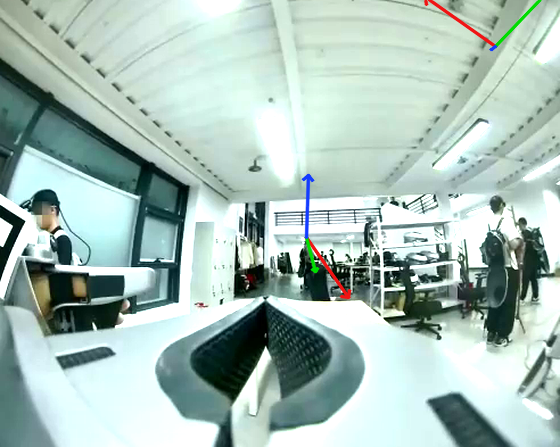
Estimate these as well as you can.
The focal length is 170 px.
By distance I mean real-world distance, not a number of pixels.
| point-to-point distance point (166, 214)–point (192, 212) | 0.47m |
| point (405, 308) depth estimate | 2.23m |
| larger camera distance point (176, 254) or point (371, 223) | point (371, 223) |
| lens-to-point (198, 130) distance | 1.94m |
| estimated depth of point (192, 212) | 2.81m |
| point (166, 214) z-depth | 2.45m |
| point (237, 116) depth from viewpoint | 1.77m |
